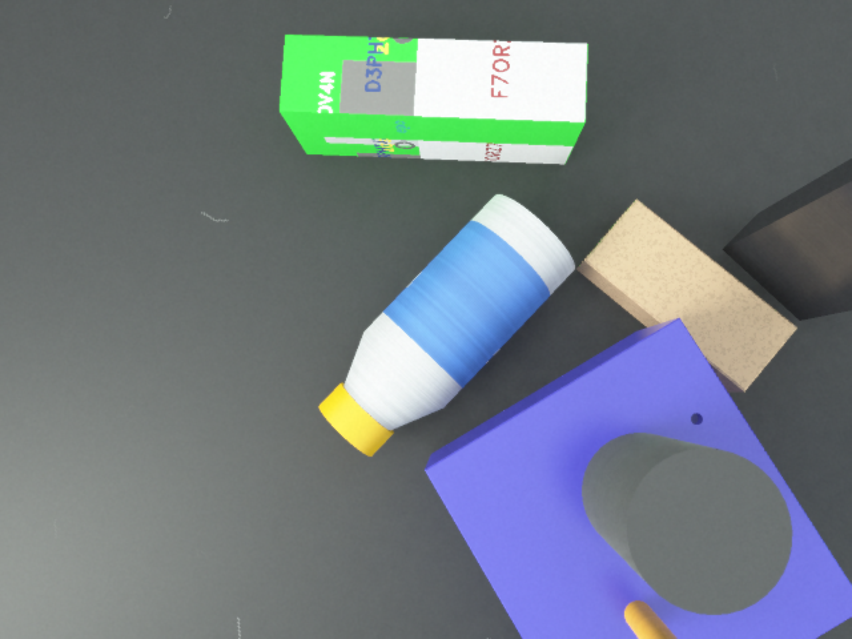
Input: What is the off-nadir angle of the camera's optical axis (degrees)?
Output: 6
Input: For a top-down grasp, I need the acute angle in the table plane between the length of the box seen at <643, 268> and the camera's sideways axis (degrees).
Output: 41
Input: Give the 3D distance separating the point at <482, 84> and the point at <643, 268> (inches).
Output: 4
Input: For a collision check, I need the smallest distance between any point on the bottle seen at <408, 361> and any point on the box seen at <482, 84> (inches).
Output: 1
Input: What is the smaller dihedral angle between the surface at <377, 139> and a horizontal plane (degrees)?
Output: 90
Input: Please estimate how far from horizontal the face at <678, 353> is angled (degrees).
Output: 0
